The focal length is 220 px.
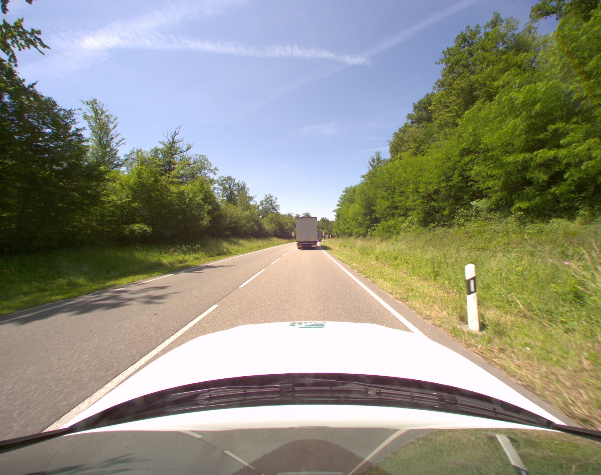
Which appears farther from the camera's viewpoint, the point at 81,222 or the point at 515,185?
the point at 81,222

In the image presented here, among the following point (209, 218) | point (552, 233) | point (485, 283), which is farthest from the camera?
point (209, 218)

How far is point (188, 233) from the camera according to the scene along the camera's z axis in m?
24.1

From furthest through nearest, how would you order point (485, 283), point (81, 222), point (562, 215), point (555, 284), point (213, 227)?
point (213, 227) → point (81, 222) → point (562, 215) → point (485, 283) → point (555, 284)

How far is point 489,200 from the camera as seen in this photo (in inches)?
468

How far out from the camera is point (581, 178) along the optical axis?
8510 millimetres

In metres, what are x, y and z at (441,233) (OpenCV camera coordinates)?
(8.97, -0.19, 14.75)

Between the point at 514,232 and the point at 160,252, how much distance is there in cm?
2155

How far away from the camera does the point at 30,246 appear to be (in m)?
10.3

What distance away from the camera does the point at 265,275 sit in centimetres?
897

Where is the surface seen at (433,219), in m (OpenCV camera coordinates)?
(10.44, -1.33, 18.21)

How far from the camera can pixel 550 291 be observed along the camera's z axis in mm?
4419

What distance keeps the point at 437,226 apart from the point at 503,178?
5.93 m

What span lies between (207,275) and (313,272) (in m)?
4.54

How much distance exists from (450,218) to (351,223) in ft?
82.6

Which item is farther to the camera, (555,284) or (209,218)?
(209,218)

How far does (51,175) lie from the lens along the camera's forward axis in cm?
1089

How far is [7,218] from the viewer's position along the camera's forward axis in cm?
995

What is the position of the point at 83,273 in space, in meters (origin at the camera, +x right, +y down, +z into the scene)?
(-10.17, 1.69, 10.33)

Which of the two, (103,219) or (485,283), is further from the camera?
(103,219)

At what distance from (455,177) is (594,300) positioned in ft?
38.2

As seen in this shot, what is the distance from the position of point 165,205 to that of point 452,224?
24.2 metres

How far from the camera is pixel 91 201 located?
438 inches
